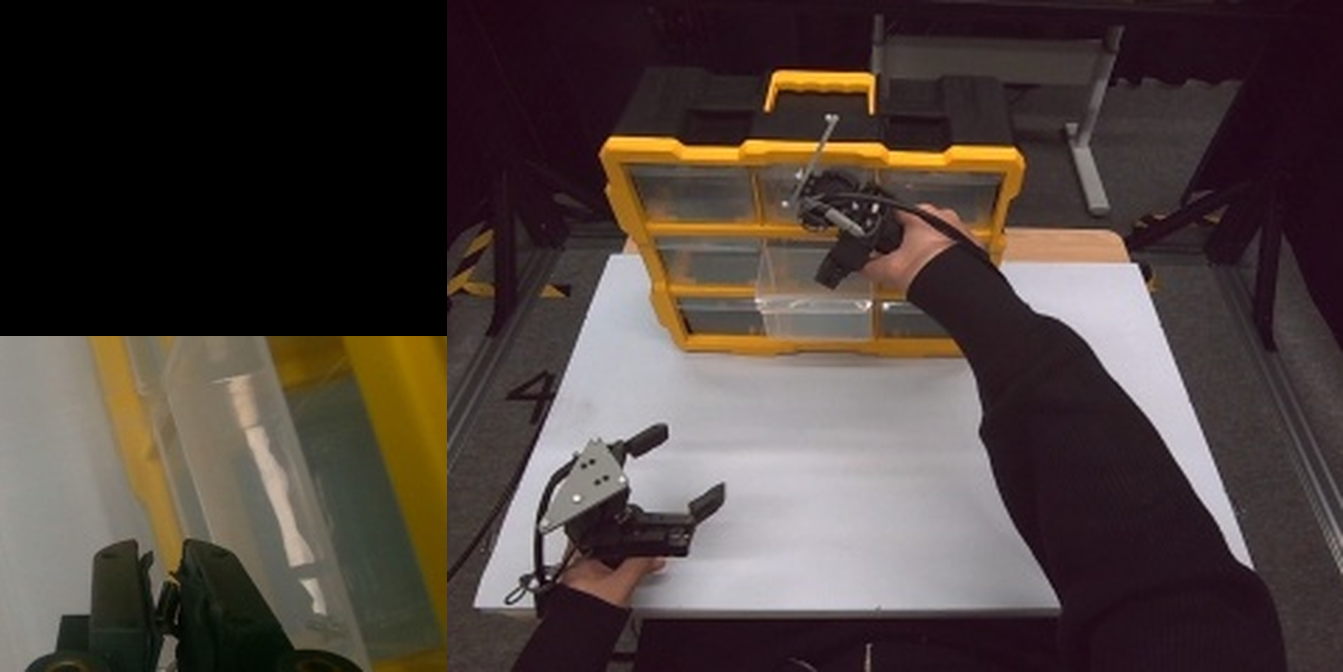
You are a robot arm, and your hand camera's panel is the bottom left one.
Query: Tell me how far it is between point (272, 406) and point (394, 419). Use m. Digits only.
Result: 0.027
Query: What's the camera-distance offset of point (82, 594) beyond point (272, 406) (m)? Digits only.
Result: 0.160
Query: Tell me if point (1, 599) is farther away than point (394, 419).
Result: yes
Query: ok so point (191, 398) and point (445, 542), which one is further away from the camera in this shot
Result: point (191, 398)
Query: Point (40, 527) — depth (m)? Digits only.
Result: 0.270
